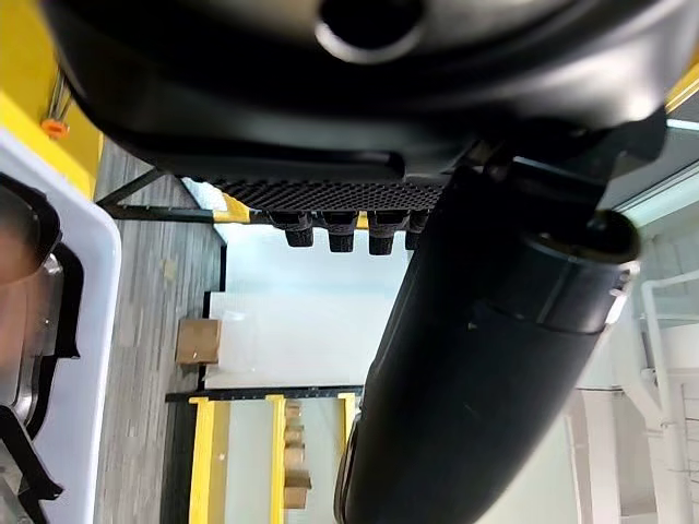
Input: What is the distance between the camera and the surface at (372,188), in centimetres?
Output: 7.7cm
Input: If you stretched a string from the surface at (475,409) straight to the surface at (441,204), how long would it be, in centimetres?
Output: 4.3cm
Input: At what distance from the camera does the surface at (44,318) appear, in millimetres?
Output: 419mm
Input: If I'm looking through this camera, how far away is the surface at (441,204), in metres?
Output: 0.065m
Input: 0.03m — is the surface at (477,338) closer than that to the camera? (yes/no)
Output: no
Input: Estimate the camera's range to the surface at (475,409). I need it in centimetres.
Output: 6.8cm
